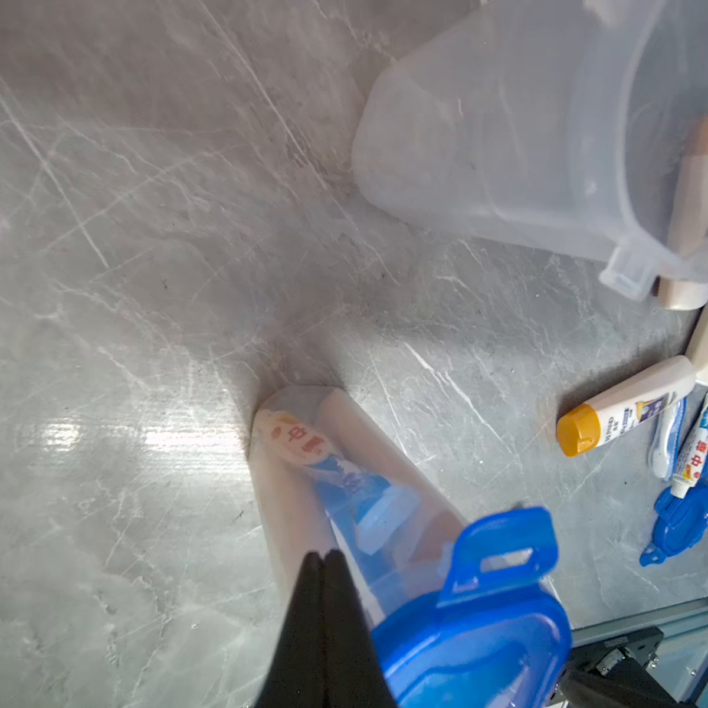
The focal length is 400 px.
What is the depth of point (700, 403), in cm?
39.2
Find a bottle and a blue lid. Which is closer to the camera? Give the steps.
Bottle: at (623, 406), depth ≈ 30.4 cm
Blue lid: at (474, 645), depth ≈ 10.1 cm
Comparison: 10.1 < 30.4
Answer: blue lid
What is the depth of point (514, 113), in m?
0.097
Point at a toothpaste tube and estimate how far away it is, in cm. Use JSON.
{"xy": [690, 463], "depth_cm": 39.1}
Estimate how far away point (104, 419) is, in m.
0.196
